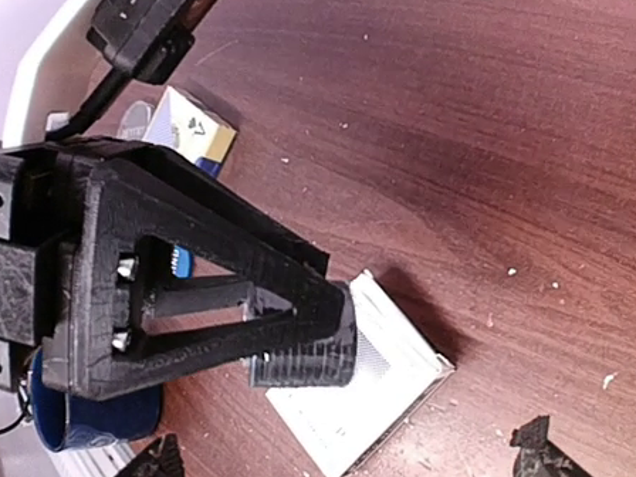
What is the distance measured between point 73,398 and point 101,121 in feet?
1.06

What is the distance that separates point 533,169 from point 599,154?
3.3 cm

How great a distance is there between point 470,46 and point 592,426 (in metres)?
0.20

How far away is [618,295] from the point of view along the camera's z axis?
0.575ft

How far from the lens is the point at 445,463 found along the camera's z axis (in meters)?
0.21

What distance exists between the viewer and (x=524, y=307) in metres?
0.20

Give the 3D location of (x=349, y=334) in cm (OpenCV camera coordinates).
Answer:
(1.0, 3.1, 15.1)

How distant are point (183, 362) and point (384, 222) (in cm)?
15.0

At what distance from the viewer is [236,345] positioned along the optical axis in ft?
0.44

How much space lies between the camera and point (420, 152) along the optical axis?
0.801 feet

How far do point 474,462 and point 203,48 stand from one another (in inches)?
14.44

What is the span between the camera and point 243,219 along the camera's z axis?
0.549 feet

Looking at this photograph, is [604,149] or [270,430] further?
[270,430]

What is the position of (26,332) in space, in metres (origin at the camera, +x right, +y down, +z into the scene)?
(-0.073, 0.025, 0.105)

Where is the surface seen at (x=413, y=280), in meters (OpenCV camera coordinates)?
(0.048, 0.021, 0.238)

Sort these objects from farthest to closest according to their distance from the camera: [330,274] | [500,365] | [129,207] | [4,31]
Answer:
[4,31]
[330,274]
[500,365]
[129,207]

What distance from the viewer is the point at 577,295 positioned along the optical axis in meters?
0.19

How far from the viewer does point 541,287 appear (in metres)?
0.20

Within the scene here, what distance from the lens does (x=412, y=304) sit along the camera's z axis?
0.24 m

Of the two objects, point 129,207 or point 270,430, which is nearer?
point 129,207

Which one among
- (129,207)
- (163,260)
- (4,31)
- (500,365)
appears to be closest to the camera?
(129,207)

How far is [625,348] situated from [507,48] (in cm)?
15.5

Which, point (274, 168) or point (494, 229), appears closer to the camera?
point (494, 229)
